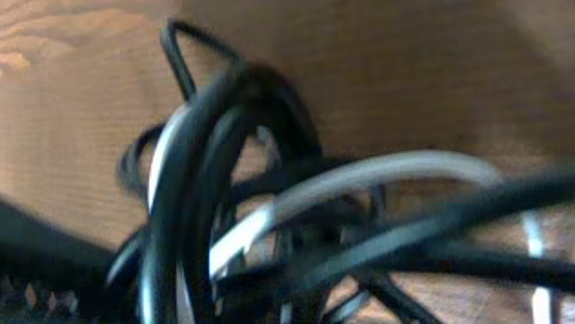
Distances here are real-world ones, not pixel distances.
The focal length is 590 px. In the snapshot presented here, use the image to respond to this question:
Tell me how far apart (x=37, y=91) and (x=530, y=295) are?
34.3 cm

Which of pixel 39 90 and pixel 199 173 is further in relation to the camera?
pixel 39 90

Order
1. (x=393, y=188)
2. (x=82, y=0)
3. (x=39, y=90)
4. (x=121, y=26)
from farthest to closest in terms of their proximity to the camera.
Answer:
(x=39, y=90)
(x=82, y=0)
(x=121, y=26)
(x=393, y=188)

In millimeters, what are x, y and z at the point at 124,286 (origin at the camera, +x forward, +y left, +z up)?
(111, 31, -24)

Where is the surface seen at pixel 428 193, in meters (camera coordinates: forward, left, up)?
(0.162, -0.039, -0.009)

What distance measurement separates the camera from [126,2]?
302 millimetres

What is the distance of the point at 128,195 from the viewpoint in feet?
0.94

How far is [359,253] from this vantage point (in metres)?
0.10

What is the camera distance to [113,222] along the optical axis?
0.971 ft

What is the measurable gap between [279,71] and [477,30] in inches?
2.92

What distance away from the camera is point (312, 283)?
0.10 metres

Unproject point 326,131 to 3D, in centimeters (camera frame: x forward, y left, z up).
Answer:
(19.1, -1.3, 1.0)

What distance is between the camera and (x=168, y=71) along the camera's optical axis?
267mm

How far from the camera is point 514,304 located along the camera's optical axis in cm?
14.2

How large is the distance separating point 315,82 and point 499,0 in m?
0.07

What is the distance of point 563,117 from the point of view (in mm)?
136

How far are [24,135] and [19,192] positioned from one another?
39mm

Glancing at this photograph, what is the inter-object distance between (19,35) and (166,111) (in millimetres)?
222

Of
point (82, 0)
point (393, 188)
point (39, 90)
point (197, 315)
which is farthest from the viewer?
point (39, 90)

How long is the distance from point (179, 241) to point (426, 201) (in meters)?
0.09

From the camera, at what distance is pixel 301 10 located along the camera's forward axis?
0.20m

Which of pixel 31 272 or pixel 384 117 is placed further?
pixel 384 117

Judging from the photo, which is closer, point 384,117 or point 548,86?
point 548,86
